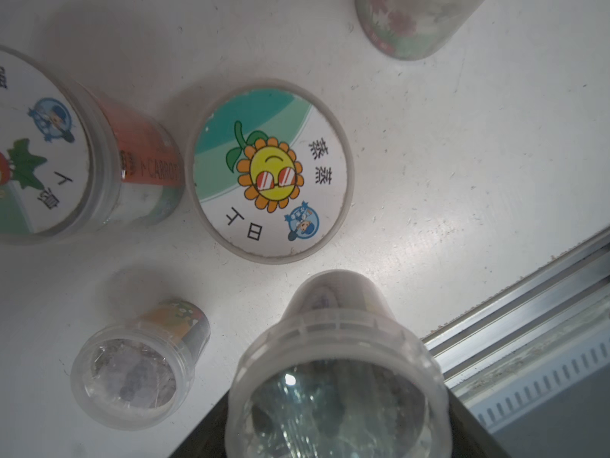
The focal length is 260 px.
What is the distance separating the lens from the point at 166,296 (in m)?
0.225

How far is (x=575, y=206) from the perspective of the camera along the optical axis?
214 millimetres

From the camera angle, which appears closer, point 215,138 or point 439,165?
point 215,138

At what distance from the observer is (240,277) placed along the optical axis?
22.2cm

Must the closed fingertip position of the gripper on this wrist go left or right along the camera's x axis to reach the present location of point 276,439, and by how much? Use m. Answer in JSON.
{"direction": "left", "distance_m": 0.017}

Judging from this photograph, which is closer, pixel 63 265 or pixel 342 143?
pixel 342 143

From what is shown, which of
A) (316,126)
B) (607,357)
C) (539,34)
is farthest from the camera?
(607,357)

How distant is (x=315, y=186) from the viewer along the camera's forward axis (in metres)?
0.130

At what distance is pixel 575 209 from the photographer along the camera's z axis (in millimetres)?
215

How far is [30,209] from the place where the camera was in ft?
0.424

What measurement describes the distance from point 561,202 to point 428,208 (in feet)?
0.403

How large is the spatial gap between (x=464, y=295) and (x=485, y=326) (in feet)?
0.126

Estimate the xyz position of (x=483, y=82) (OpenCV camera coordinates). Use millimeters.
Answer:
(143, -109, 201)

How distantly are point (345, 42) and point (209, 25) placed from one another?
0.098 m

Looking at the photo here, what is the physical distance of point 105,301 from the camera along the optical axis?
0.226m

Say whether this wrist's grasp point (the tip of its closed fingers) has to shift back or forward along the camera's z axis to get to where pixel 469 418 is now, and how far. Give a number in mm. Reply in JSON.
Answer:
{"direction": "back", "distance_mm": 26}

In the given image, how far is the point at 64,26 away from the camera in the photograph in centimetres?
19.8

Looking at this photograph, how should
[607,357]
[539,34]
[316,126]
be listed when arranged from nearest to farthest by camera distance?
[316,126] < [539,34] < [607,357]

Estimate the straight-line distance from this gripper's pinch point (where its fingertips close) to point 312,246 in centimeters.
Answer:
6.3

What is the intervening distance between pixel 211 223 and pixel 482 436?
0.127 meters

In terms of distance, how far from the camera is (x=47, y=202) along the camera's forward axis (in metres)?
0.129

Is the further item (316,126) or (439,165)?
(439,165)

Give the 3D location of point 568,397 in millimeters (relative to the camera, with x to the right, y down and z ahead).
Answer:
(280, 167, 238)

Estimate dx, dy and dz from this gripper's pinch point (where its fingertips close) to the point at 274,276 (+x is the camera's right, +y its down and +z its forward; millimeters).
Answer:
(-33, -17, 131)

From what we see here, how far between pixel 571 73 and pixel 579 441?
35.8 cm

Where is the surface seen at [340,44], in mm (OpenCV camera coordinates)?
(28, -128, 199)

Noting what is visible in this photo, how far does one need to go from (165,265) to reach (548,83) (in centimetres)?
34.3
